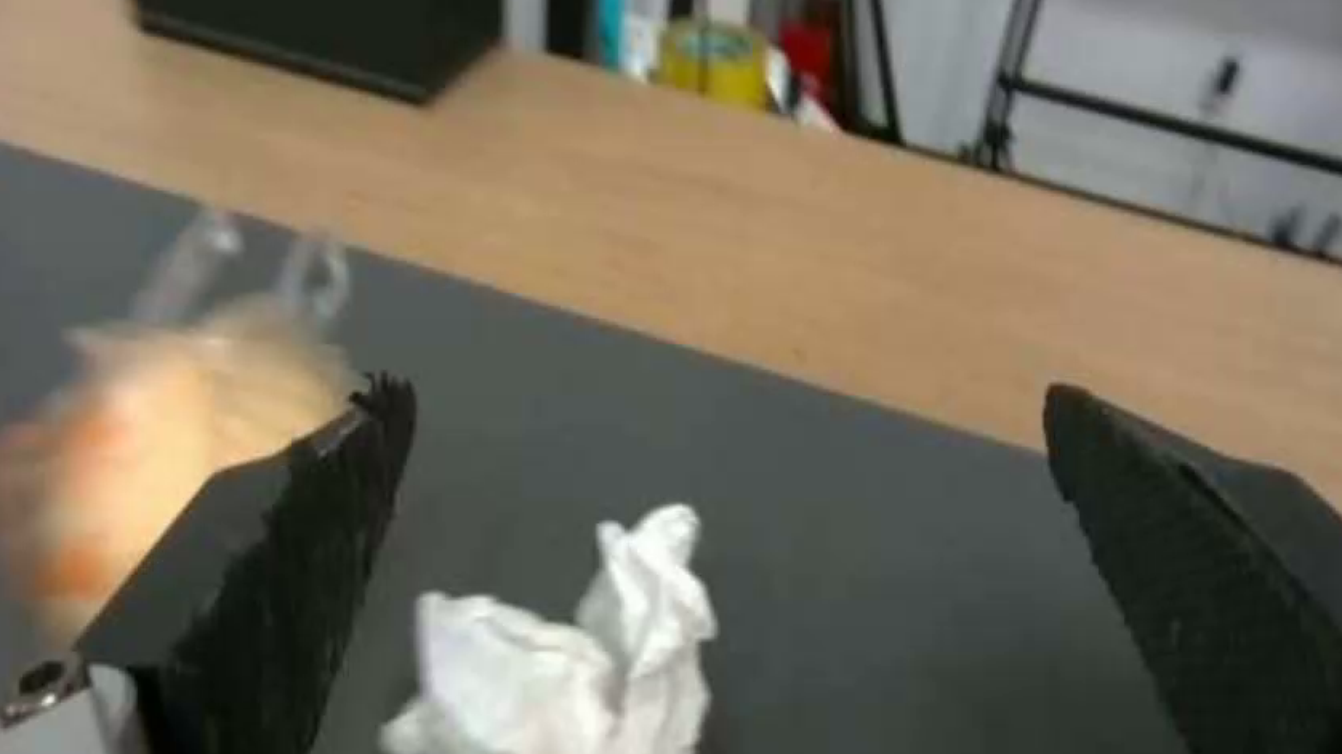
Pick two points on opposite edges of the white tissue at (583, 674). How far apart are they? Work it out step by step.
Actual size ≈ 7.2 cm
Edge pixels: (416, 628), (705, 708)
Size in the image = √((705 − 416)² + (708 − 628)²) = 300 px
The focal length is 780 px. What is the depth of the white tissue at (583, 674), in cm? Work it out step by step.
Depth = focal length × actual size / size in the image = 780 × 7.2 / 300 = 18.7 cm
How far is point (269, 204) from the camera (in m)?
0.37
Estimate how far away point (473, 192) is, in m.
0.40
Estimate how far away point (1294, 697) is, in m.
0.08
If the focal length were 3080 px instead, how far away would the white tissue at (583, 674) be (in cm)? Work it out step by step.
Depth = focal length × actual size / size in the image = 3080 × 7.2 / 300 = 73.9 cm
